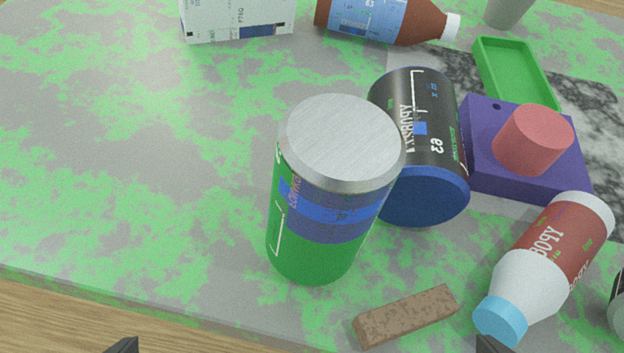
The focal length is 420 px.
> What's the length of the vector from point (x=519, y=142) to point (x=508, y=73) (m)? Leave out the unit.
0.170
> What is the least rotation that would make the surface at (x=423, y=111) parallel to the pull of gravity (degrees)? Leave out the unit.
84
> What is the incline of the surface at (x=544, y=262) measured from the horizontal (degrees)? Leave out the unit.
10
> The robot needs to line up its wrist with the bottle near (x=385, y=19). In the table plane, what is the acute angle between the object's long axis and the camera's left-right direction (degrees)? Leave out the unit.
10
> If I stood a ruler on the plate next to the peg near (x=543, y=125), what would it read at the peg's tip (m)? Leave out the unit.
0.036
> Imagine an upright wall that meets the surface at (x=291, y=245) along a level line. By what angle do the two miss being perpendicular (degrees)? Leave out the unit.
90
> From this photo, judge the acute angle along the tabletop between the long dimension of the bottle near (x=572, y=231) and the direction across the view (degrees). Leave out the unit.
43
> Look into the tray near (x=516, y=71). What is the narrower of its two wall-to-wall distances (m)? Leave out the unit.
0.057
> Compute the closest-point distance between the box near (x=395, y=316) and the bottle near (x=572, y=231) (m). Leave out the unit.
0.008
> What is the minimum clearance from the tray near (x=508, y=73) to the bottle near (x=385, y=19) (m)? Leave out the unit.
0.034
